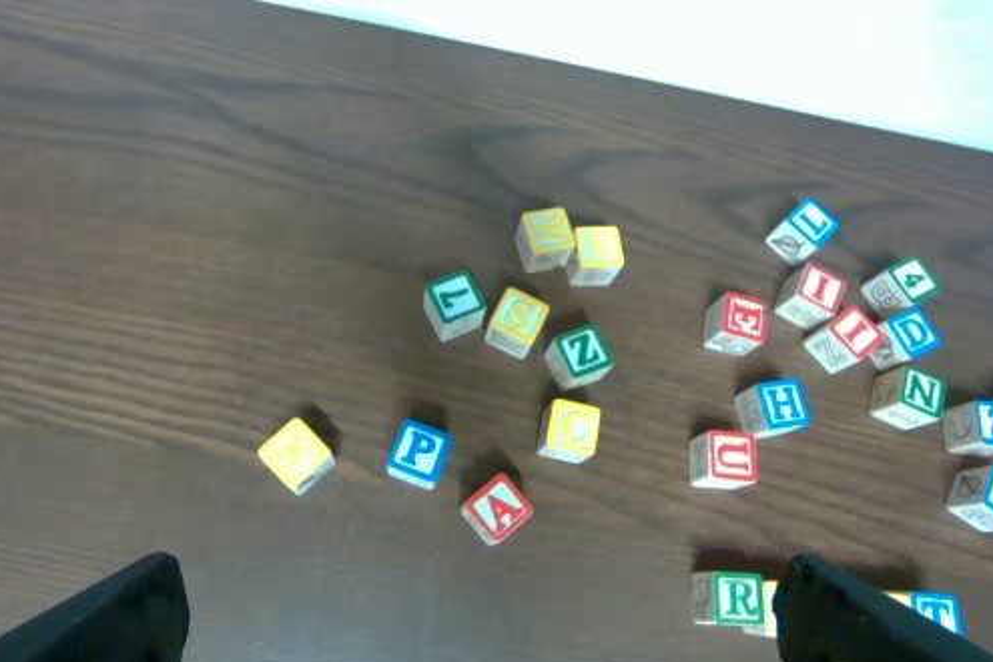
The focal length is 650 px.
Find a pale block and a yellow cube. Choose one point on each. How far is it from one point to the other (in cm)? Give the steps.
Pale block: at (803, 231), depth ≈ 45.5 cm
Yellow cube: at (295, 454), depth ≈ 36.7 cm
Gap in the image plane ≈ 36.1 cm
Depth gap = 45.5 - 36.7 = 8.8 cm
Total distance = √(gap in the image plane² + depth gap²) = √(36.1² + 8.8²) = 37.2 cm
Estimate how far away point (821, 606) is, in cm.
8.4
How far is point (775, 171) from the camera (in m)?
0.51
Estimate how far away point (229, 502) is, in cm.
38.3
